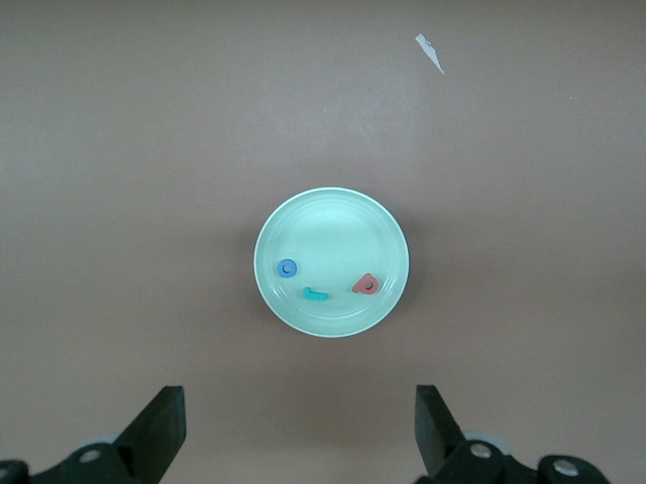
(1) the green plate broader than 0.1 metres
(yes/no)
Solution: Yes
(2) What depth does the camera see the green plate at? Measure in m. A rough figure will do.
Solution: 0.51 metres
